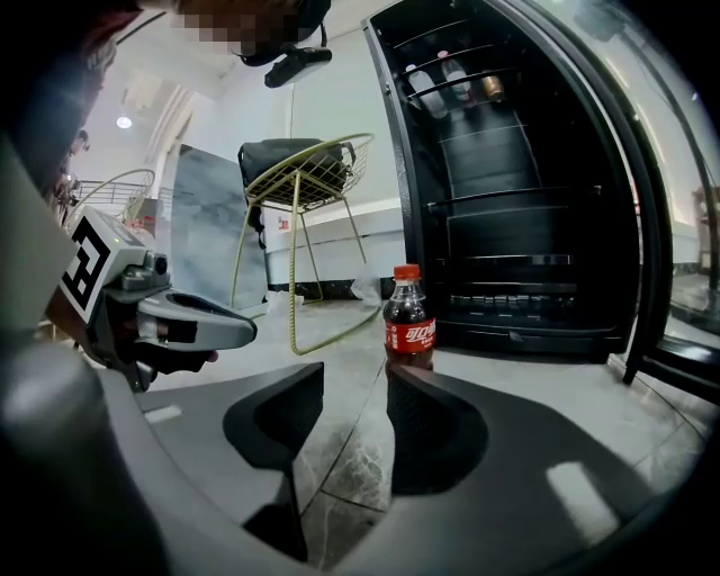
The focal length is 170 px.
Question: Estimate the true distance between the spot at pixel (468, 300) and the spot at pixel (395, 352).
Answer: 280 millimetres

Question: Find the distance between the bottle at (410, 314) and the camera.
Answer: 180 millimetres

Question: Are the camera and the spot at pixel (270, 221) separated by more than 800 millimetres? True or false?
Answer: true

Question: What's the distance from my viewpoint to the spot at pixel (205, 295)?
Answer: 618 millimetres

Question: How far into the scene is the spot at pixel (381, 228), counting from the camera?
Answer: 715 millimetres

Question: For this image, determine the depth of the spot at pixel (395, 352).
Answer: 187 millimetres

